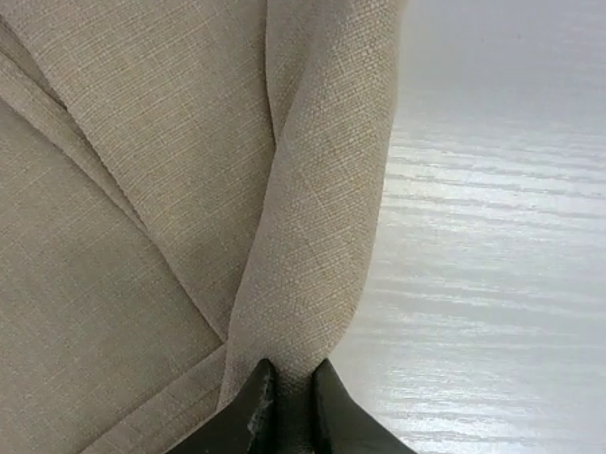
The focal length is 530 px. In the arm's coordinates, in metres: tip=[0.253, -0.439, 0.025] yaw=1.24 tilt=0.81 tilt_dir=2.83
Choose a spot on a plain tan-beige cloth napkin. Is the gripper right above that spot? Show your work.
Plain tan-beige cloth napkin: pixel (121, 175)
Where the gripper would land: (291, 370)
Error right in the picture: about -0.050 m
Error up in the picture: about 0.057 m
Picture right, in the arm's axes = (cos(yaw), sin(yaw)) = (cos(1.24), sin(1.24)) = (0.325, 0.946)
Picture up, in the arm's axes = (-sin(yaw), cos(yaw)) = (-0.946, 0.325)
Move = error right * picture right + error up * picture up = -0.050 * (0.325, 0.946) + 0.057 * (-0.946, 0.325) = (-0.070, -0.029) m
New position = tip + move = (0.253, -0.439) + (-0.070, -0.029) = (0.183, -0.468) m
Length of the move = sqrt((-0.070)^2 + (-0.029)^2) = 0.076 m
Lined up (within 0.02 m)? 0.076 >= 0.02, so no
